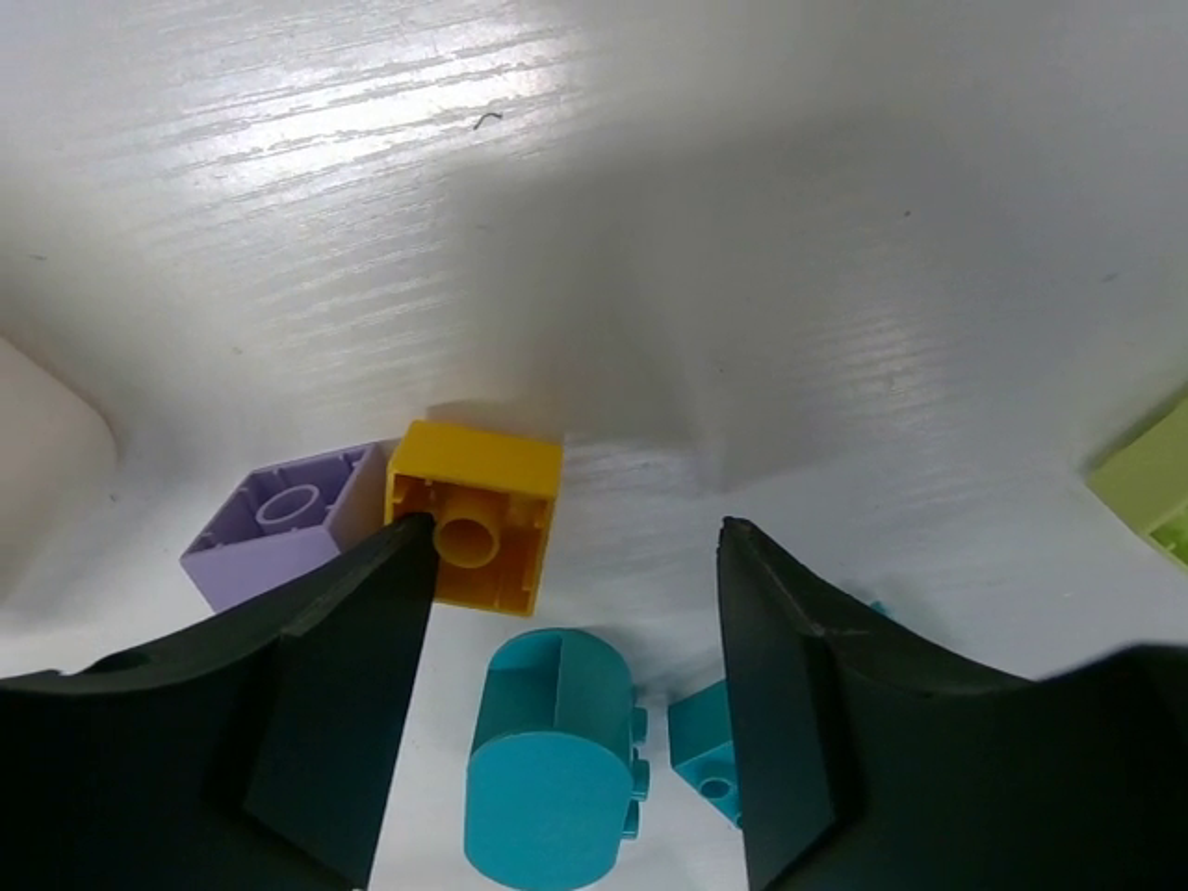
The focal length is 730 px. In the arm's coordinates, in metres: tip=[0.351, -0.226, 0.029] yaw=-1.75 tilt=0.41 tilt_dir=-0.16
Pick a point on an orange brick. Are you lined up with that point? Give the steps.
Orange brick: pixel (474, 516)
Going straight down, the gripper lands at: (567, 495)
Gap right in the image: about -0.017 m
Gap up in the image: about 0.009 m, ignoring height (the point only appears below the landing spot because of the viewpoint)
Image right, in the arm's axes = (cos(yaw), sin(yaw)) = (cos(-1.75), sin(-1.75)) = (-0.178, -0.984)
Image up, in the arm's axes = (-sin(yaw), cos(yaw)) = (0.984, -0.178)
Move = gap right * image right + gap up * image up = -0.017 * (-0.178, -0.984) + 0.009 * (0.984, -0.178) = (0.012, 0.015) m
Target = tip + move = (0.351, -0.226) + (0.012, 0.015) = (0.363, -0.211) m
Length of the move = sqrt(0.012^2 + 0.015^2) = 0.019 m
Lined up (within 0.02 m)? 0.019 < 0.02, so yes
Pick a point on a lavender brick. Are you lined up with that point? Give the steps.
Lavender brick: pixel (279, 529)
Going straight down, the gripper lands at: (567, 495)
Gap right in the image: about -0.054 m
Gap up in the image: about 0.006 m, ignoring height (the point only appears below the landing spot because of the viewpoint)
Image right, in the arm's axes = (cos(yaw), sin(yaw)) = (cos(-1.75), sin(-1.75)) = (-0.178, -0.984)
Image up, in the arm's axes = (-sin(yaw), cos(yaw)) = (0.984, -0.178)
Move = gap right * image right + gap up * image up = -0.054 * (-0.178, -0.984) + 0.006 * (0.984, -0.178) = (0.016, 0.052) m
Target = tip + move = (0.351, -0.226) + (0.016, 0.052) = (0.367, -0.174) m
Length of the move = sqrt(0.016^2 + 0.052^2) = 0.054 m
Lined up (within 0.02 m)? 0.054 >= 0.02, so no
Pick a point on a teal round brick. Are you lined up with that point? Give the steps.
Teal round brick: pixel (554, 758)
Going straight down, the gripper lands at: (567, 495)
Gap right in the image: about -0.003 m
Gap up in the image: about -0.050 m
Image right, in the arm's axes = (cos(yaw), sin(yaw)) = (cos(-1.75), sin(-1.75)) = (-0.178, -0.984)
Image up, in the arm's axes = (-sin(yaw), cos(yaw)) = (0.984, -0.178)
Move = gap right * image right + gap up * image up = -0.003 * (-0.178, -0.984) + (-0.050) * (0.984, -0.178) = (-0.049, 0.012) m
Target = tip + move = (0.351, -0.226) + (-0.049, 0.012) = (0.302, -0.214) m
Length of the move = sqrt((-0.049)^2 + 0.012^2) = 0.050 m
Lined up (within 0.02 m)? 0.050 >= 0.02, so no
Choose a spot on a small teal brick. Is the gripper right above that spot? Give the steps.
Small teal brick: pixel (702, 743)
Going straight down, the gripper lands at: (567, 495)
Gap right in the image: about 0.033 m
Gap up in the image: about -0.063 m
Image right, in the arm's axes = (cos(yaw), sin(yaw)) = (cos(-1.75), sin(-1.75)) = (-0.178, -0.984)
Image up, in the arm's axes = (-sin(yaw), cos(yaw)) = (0.984, -0.178)
Move = gap right * image right + gap up * image up = 0.033 * (-0.178, -0.984) + (-0.063) * (0.984, -0.178) = (-0.068, -0.021) m
Target = tip + move = (0.351, -0.226) + (-0.068, -0.021) = (0.283, -0.247) m
Length of the move = sqrt((-0.068)^2 + (-0.021)^2) = 0.071 m
Lined up (within 0.02 m)? 0.071 >= 0.02, so no
